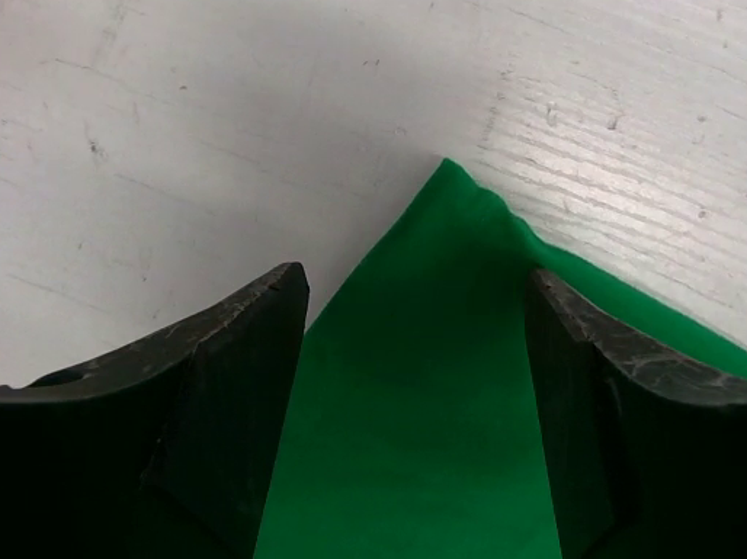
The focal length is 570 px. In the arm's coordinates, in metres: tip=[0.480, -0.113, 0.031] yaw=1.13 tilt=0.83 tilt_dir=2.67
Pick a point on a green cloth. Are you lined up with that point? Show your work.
Green cloth: pixel (412, 453)
Spot straight below the gripper: (412, 273)
Gap right in the image ~ 0.000 m
Gap up in the image ~ -0.054 m
Image right, in the arm's axes = (cos(yaw), sin(yaw)) = (cos(1.13), sin(1.13)) = (0.427, 0.904)
Image up, in the arm's axes = (-sin(yaw), cos(yaw)) = (-0.904, 0.427)
Move = gap right * image right + gap up * image up = 0.000 * (0.427, 0.904) + (-0.054) * (-0.904, 0.427) = (0.049, -0.023) m
Target = tip + move = (0.480, -0.113) + (0.049, -0.023) = (0.529, -0.136) m
Distance to move = sqrt(0.049**2 + (-0.023)**2) = 0.054 m
Lined up (within 0.02 m)? 0.054 >= 0.02, so no
